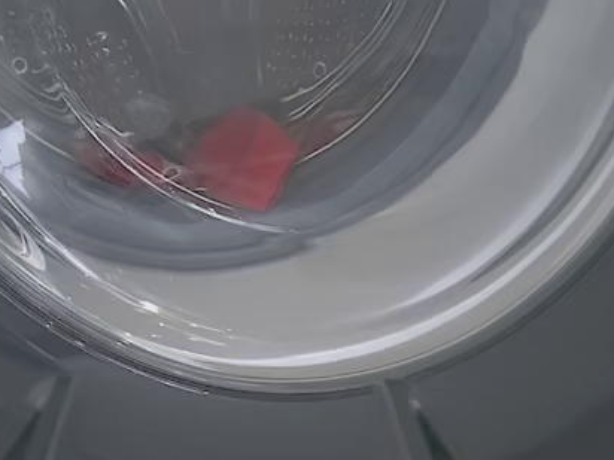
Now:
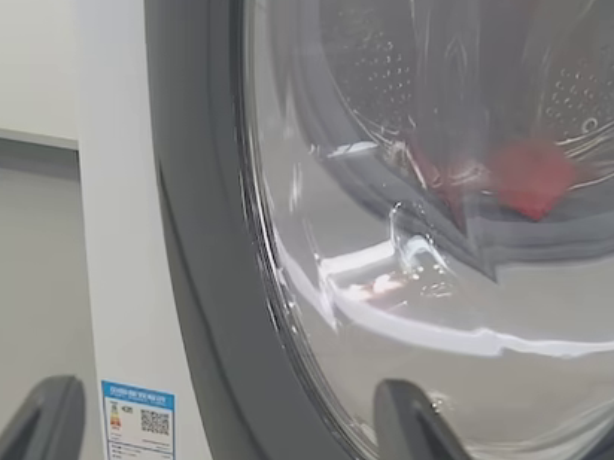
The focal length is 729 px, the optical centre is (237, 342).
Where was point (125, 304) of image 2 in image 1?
out of view
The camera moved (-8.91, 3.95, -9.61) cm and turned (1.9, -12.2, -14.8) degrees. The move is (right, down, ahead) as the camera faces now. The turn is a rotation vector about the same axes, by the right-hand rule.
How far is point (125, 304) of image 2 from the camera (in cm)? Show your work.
Match in image 1: out of view, so can't triangulate
Depth by eye: about 56.2 cm
